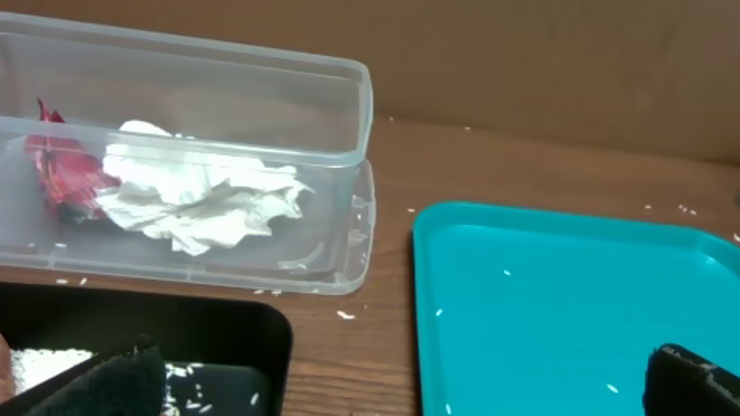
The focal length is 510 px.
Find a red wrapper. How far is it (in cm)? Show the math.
Position in the image: (72, 176)
Edge pixels: (26, 138), (105, 217)
Apparent size = sqrt((105 - 26)^2 + (217 - 138)^2) = 112 px
Real size: about 6.8 cm
Distance = focal length * real size / apparent size = 510 * 6.8 / 112 = 31.0 cm
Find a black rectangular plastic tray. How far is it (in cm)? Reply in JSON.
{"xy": [224, 334], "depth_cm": 26.8}
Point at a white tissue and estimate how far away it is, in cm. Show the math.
Position in the image: (199, 199)
Edge pixels: (100, 193), (300, 215)
Apparent size = sqrt((300 - 100)^2 + (215 - 193)^2) = 201 px
Real size: about 12.8 cm
Distance = focal length * real size / apparent size = 510 * 12.8 / 201 = 32.5 cm
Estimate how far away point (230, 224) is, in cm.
33.6
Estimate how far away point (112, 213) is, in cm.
33.3
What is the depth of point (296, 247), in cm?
34.7
